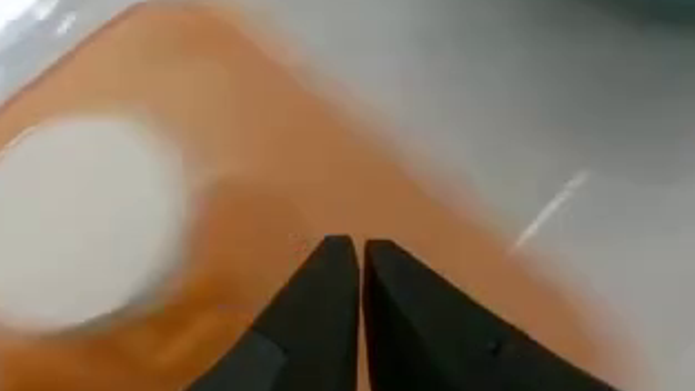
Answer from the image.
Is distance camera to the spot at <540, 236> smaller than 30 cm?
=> yes
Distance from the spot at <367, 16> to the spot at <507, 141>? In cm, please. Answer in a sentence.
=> The distance separating the spot at <507, 141> and the spot at <367, 16> is roughly 6.1 cm.
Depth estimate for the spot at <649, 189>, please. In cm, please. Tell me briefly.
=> The spot at <649, 189> sits 20.8 cm from the camera.
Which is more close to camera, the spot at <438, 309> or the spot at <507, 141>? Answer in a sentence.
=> In the depth comparison of the spot at <438, 309> and the spot at <507, 141>, the closer one is the spot at <438, 309>.
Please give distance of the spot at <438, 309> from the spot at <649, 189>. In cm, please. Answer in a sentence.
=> In the real scene, the spot at <438, 309> and the spot at <649, 189> are separated by 14.7 cm, point to point.
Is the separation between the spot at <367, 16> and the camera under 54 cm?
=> yes
